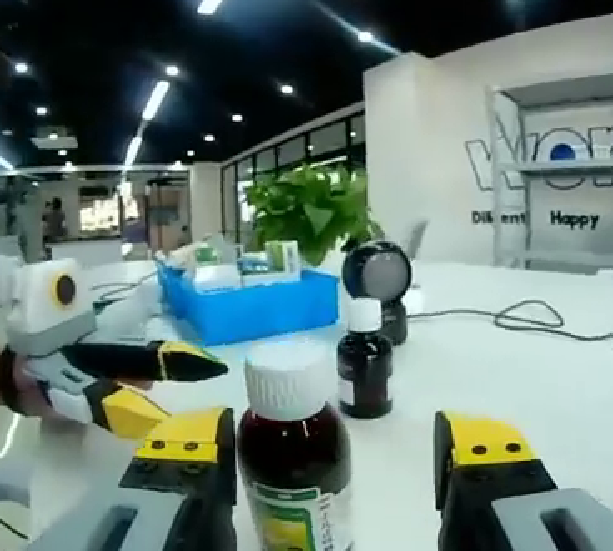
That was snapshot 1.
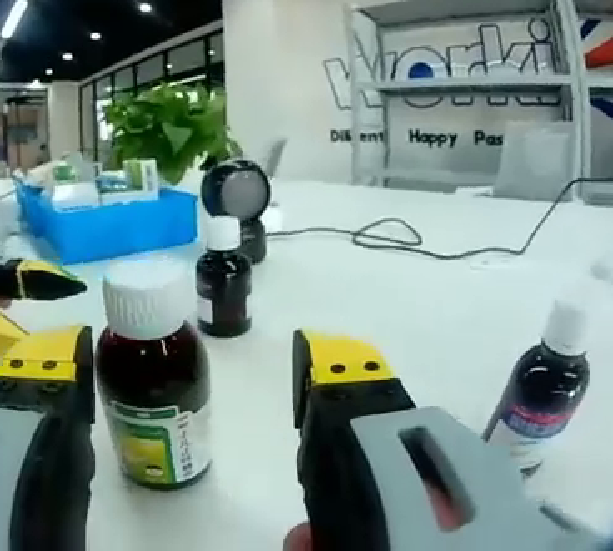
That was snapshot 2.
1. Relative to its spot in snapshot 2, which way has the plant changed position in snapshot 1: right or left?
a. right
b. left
a
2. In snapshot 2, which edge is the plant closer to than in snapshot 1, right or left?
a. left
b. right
a
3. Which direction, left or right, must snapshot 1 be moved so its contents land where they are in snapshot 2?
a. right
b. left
b
